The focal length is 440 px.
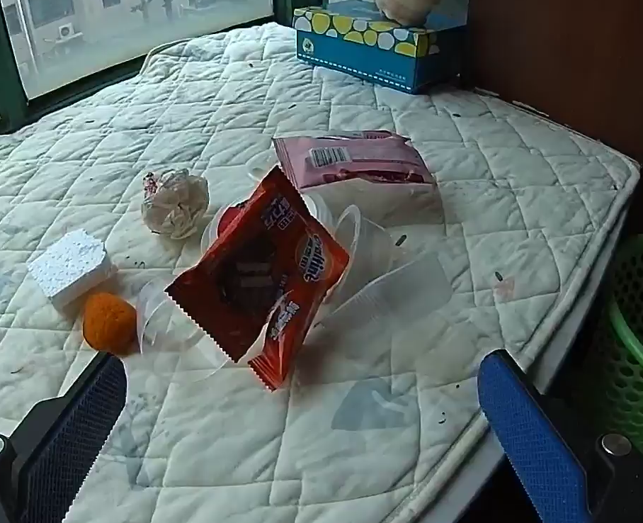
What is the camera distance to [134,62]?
2.197ft

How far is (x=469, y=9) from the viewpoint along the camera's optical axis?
19.93 inches

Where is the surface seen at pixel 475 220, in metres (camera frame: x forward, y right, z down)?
(0.364, 0.135, -0.034)

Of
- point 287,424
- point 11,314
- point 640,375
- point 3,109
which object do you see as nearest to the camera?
point 287,424

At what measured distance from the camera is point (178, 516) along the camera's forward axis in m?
0.196

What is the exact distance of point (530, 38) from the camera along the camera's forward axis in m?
0.472

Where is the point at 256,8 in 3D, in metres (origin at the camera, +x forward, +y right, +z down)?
(0.810, -0.134, -0.536)

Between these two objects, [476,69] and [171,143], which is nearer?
[171,143]

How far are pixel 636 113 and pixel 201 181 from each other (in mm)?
514

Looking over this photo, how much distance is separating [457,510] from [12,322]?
1.125 ft

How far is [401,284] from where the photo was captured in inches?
12.40

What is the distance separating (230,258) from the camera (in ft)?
0.778

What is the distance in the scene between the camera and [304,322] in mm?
261

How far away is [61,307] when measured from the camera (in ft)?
0.925

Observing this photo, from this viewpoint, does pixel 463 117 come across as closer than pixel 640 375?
No

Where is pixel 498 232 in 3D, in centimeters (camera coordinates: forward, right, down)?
(35.6, 15.4, -2.4)

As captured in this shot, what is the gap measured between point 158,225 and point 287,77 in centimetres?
37.5

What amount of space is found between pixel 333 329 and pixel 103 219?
0.246 metres

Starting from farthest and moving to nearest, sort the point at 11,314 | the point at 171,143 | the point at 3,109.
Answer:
the point at 3,109, the point at 171,143, the point at 11,314

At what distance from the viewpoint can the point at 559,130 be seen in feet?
1.594

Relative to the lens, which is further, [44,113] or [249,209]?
[44,113]

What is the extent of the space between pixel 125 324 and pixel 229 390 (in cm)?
8.5

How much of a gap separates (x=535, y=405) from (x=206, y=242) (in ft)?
0.909
